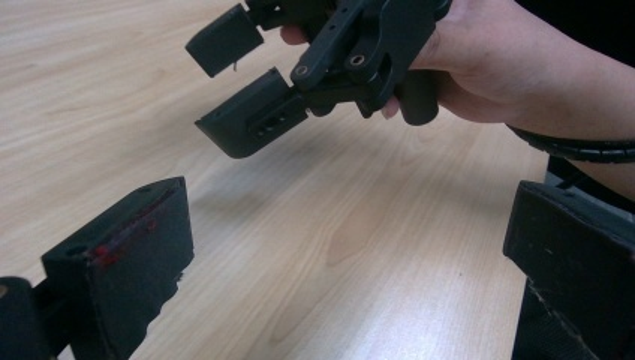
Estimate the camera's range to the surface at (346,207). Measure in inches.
About 9.8 inches
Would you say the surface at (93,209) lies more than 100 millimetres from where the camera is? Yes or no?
Yes
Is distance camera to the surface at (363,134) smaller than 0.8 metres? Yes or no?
Yes
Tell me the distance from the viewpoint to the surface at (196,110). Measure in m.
About 0.275 metres
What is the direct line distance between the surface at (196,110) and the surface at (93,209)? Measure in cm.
About 11.4 centimetres
